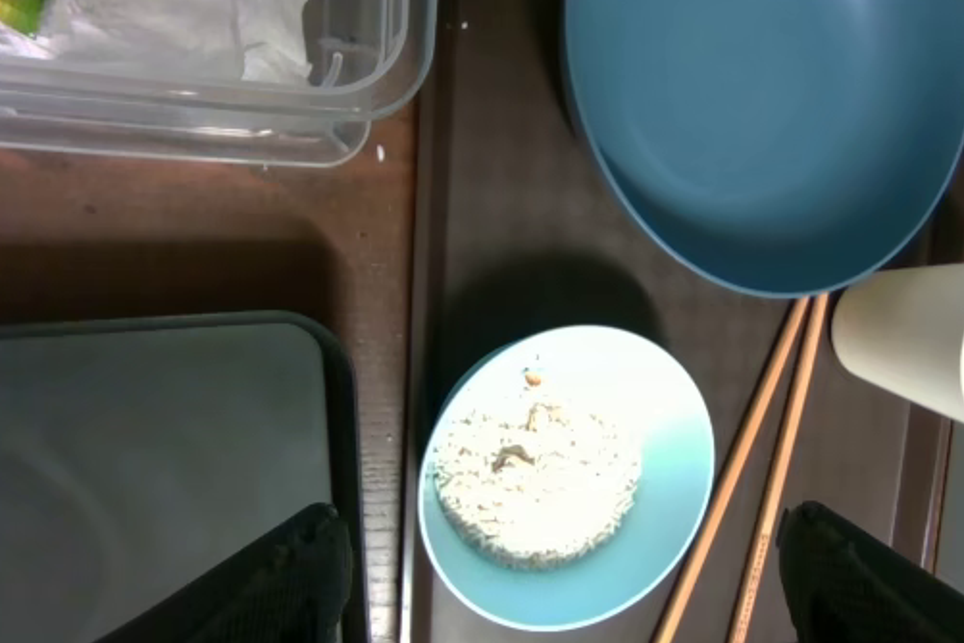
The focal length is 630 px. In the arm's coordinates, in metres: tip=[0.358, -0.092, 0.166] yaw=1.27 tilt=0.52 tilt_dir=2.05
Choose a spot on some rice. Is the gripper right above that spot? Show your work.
Rice: at (537, 466)
Spot straight below the gripper: (399, 356)
Error right in the picture ≈ 0.056 m
Error up in the picture ≈ -0.049 m
Picture right, in the arm's axes = (cos(yaw), sin(yaw)) = (cos(1.27), sin(1.27)) = (0.296, 0.955)
Picture up, in the arm's axes = (-sin(yaw), cos(yaw)) = (-0.955, 0.296)
Move = error right * picture right + error up * picture up = 0.056 * (0.296, 0.955) + (-0.049) * (-0.955, 0.296) = (0.063, 0.039) m
Target = tip + move = (0.358, -0.092) + (0.063, 0.039) = (0.421, -0.053) m
Distance to move = sqrt(0.063^2 + 0.039^2) = 0.074 m
Lined up (within 0.02 m)? 0.074 >= 0.02, so no
